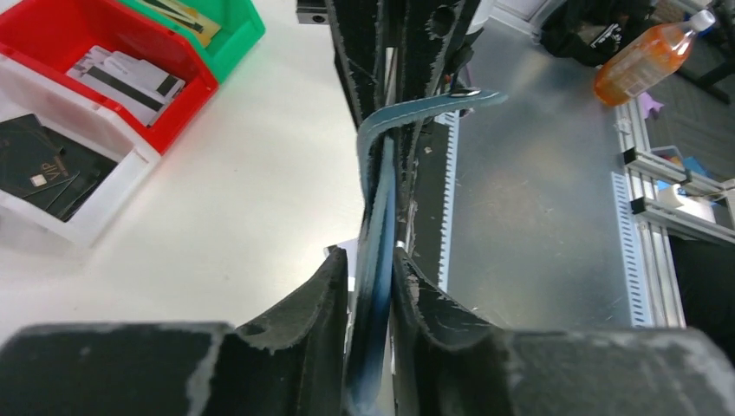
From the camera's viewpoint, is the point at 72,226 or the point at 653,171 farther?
the point at 653,171

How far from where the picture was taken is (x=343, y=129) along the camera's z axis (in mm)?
544

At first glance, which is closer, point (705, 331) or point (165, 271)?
point (165, 271)

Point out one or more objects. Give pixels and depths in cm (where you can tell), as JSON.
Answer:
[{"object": "white bin", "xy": [104, 198], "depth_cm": 36.9}, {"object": "red bin", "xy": [187, 95], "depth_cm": 43.4}, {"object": "card holder", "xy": [375, 225]}, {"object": "green bin", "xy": [243, 31], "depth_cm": 49.4}]

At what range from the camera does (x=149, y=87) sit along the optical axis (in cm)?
44.2

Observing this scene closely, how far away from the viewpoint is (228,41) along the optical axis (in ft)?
1.57

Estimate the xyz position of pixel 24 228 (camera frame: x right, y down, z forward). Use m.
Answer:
(-0.346, 0.019, 0.369)

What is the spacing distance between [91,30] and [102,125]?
0.533 feet

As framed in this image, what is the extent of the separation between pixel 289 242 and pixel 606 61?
0.78 meters

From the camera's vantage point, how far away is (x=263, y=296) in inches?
16.65

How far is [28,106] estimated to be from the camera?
39.4 cm

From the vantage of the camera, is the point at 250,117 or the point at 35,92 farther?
the point at 250,117

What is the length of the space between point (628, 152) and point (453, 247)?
0.48 meters

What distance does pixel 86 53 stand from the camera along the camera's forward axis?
449 millimetres

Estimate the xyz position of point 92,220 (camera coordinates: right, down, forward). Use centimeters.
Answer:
(-27.4, 1.1, 36.1)

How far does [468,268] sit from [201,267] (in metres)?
0.34

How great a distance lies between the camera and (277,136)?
19.81 inches

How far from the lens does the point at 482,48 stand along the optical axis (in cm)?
72.4
